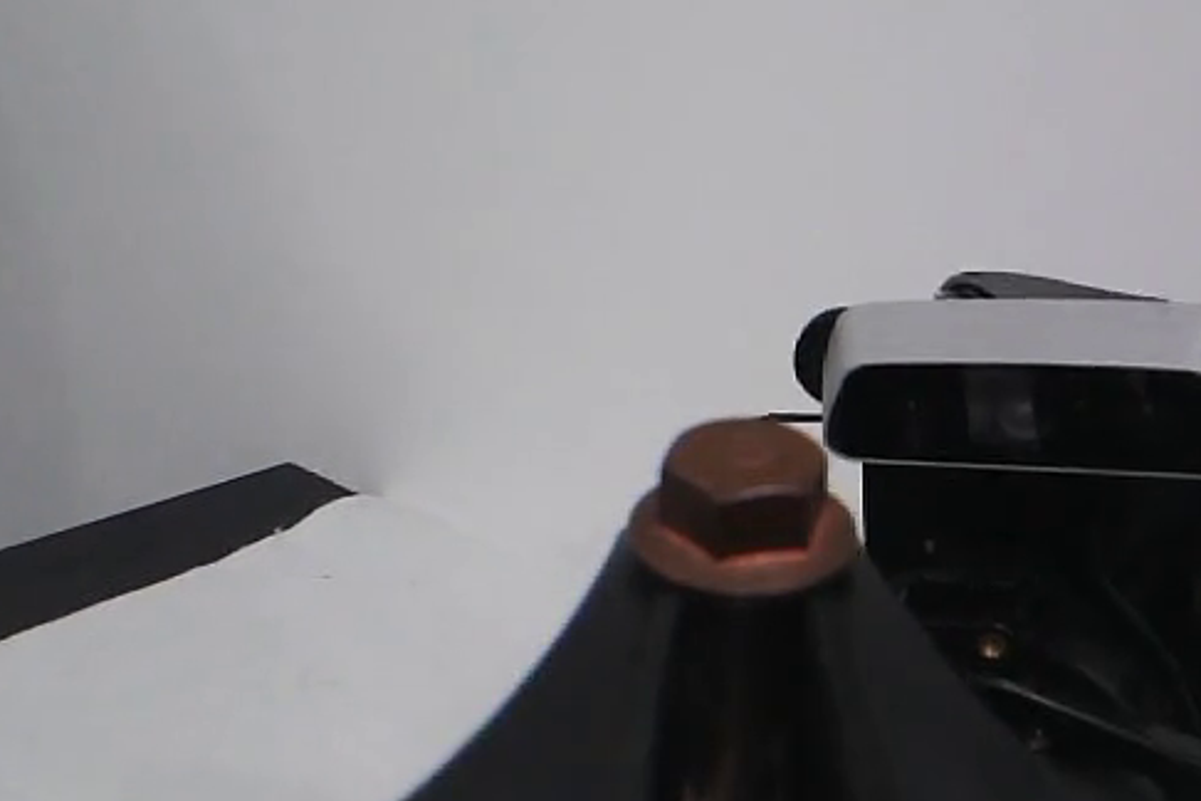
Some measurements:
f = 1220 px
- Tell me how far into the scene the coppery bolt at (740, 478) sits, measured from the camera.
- ~3.9 inches
